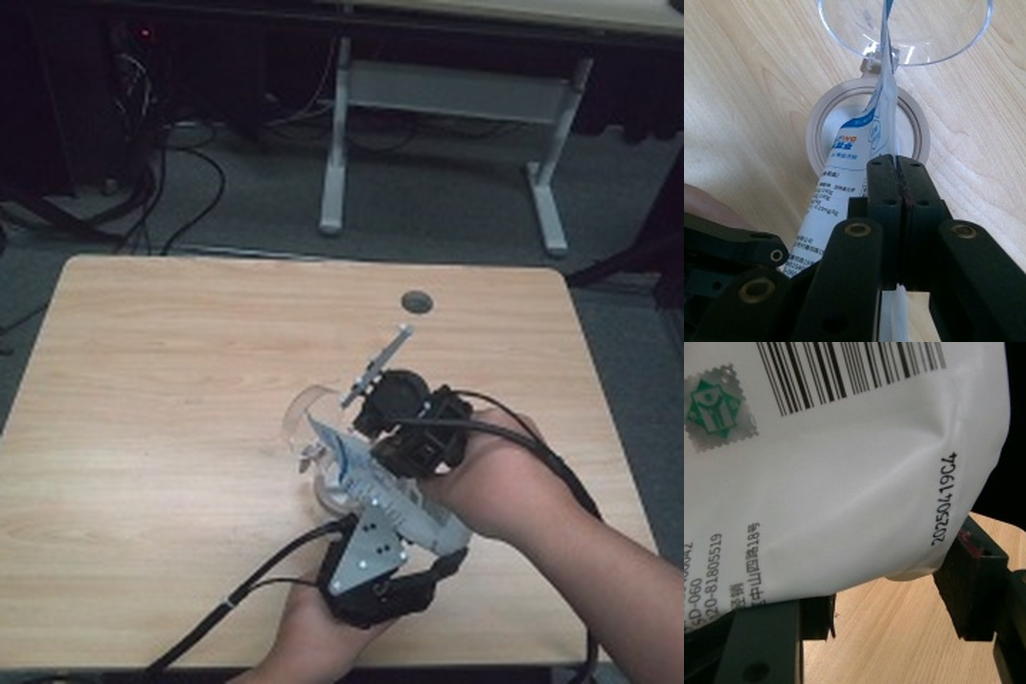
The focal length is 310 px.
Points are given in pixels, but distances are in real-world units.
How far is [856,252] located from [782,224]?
0.735ft

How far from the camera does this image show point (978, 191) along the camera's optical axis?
297mm

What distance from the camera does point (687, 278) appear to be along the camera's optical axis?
120mm

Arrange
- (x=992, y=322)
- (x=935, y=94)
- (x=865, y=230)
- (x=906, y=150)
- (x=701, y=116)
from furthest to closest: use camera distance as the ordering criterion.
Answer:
(x=935, y=94) > (x=701, y=116) > (x=906, y=150) > (x=865, y=230) > (x=992, y=322)

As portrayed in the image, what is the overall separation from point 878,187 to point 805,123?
0.204 m

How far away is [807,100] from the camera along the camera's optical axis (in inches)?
11.15

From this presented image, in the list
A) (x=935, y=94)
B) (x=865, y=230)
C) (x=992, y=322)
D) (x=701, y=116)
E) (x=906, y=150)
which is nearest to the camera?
(x=992, y=322)

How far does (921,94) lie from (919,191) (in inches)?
8.85

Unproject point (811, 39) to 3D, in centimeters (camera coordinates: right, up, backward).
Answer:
(-3.9, 12.1, -28.5)

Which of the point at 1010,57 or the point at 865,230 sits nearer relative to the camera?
the point at 865,230

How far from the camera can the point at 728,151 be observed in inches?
10.84

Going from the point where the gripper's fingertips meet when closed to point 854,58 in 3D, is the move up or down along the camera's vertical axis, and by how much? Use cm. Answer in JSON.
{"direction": "up", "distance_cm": 11.1}

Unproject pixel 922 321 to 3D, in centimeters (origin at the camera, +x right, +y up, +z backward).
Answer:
(6.4, -14.1, -28.7)

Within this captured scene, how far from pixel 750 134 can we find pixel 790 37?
0.313 feet

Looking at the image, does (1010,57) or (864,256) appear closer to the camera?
(864,256)

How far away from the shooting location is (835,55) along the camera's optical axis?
0.943 feet

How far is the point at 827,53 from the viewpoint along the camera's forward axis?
0.939 feet

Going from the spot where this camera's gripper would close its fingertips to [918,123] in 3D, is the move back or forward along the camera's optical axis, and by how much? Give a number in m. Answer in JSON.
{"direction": "forward", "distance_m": 0.086}

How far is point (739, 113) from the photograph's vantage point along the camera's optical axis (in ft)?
0.909

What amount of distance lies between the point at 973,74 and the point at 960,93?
2.3cm

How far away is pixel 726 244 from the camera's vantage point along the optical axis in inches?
4.86

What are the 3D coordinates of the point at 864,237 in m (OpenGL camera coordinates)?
(0.002, -0.015, -0.071)

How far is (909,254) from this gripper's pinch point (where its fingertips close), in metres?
0.033

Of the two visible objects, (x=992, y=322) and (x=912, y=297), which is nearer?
(x=992, y=322)

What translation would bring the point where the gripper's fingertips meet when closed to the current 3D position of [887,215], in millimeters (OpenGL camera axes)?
(-5, -5, 31)

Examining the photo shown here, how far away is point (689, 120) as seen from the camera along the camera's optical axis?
10.75 inches

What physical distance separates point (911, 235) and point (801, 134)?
21.5 cm
